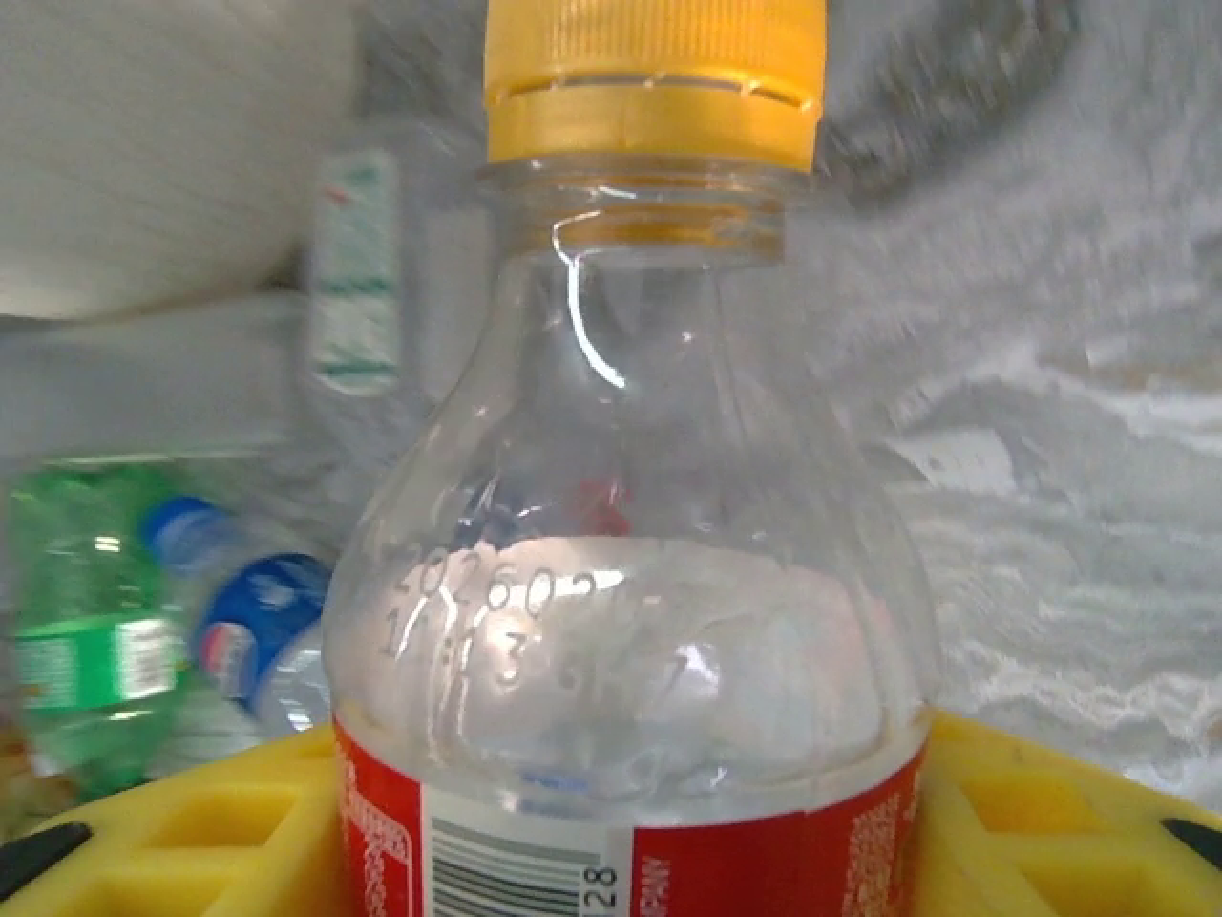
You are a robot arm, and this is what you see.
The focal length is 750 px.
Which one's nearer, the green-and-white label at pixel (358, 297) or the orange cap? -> orange cap
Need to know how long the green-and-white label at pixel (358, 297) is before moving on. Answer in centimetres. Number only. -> 7.7
